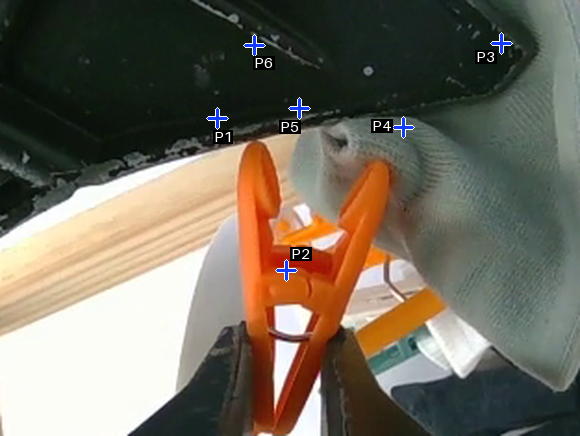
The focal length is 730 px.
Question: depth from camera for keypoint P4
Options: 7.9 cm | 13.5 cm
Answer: 13.5 cm

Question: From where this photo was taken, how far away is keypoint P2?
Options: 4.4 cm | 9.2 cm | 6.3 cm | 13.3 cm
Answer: 13.3 cm

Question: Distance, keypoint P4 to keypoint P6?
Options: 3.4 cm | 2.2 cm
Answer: 3.4 cm

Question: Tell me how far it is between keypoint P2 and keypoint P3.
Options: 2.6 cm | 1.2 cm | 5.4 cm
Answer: 5.4 cm

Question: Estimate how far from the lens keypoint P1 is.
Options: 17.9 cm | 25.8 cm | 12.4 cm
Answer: 12.4 cm

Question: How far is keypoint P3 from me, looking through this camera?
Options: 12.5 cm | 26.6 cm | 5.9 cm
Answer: 12.5 cm

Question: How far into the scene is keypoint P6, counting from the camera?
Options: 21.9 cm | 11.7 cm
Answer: 11.7 cm

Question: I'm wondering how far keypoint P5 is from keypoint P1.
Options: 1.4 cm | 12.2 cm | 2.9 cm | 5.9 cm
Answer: 1.4 cm

